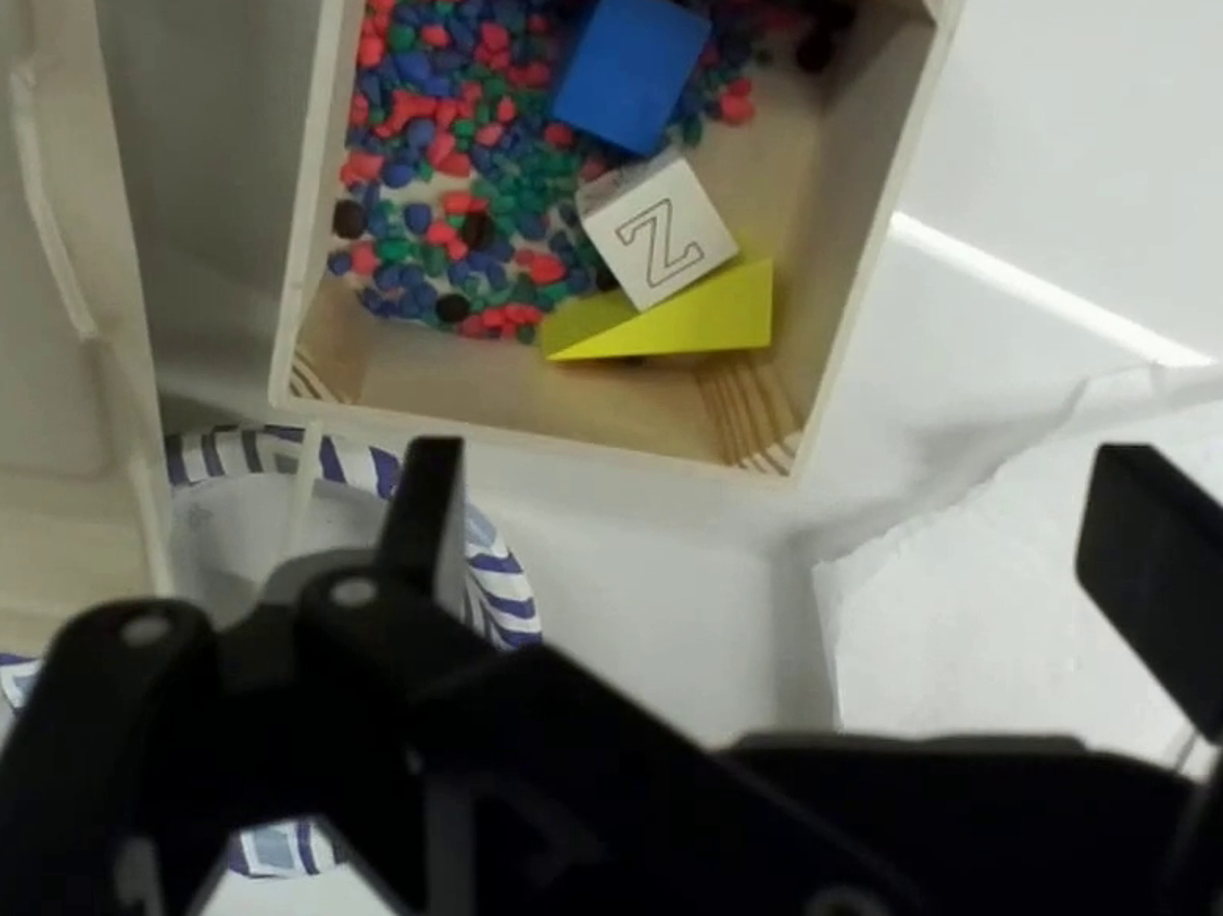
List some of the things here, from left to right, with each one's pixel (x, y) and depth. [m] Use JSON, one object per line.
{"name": "white letter cube", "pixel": [654, 223], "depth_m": 0.287}
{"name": "yellow triangular block", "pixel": [728, 308], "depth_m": 0.299}

